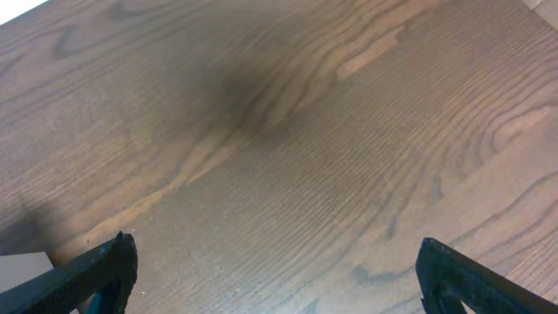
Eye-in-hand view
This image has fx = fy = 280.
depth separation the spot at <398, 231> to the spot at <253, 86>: 2.0 inches
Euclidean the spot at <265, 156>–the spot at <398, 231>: 6.7 inches
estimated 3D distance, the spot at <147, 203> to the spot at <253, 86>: 7.4 inches
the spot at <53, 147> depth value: 13.5 inches
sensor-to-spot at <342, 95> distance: 13.9 inches
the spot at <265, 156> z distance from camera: 13.1 inches
